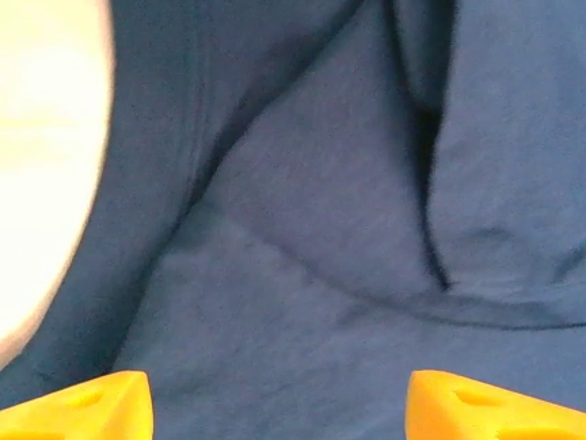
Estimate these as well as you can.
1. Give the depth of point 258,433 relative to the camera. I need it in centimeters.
16.7 centimeters
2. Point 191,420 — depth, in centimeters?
15.7 centimeters
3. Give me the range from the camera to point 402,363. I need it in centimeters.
18.6 centimeters
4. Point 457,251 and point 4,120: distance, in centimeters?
14.8 centimeters
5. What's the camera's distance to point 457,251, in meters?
0.190 meters
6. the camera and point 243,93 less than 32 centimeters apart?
Yes
